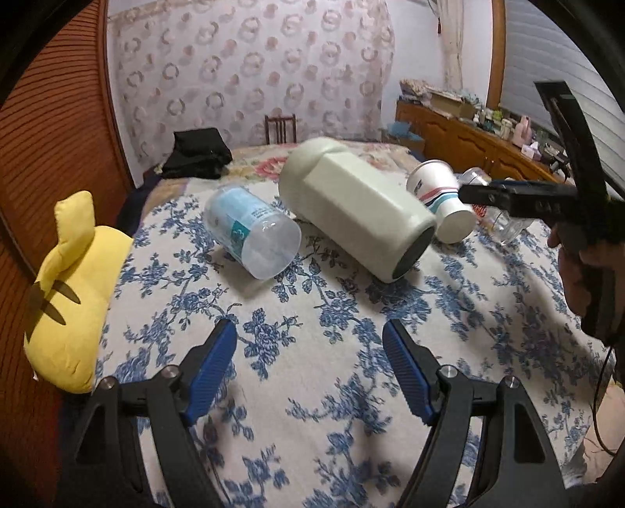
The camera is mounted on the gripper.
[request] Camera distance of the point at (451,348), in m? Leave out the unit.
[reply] 0.152
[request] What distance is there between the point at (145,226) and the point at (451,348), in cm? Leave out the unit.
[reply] 36.2
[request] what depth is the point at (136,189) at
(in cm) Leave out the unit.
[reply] 80.2
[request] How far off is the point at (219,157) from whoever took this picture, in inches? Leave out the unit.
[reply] 36.6
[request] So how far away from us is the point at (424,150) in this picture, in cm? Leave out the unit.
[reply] 165.6
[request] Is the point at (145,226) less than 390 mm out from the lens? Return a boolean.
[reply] true
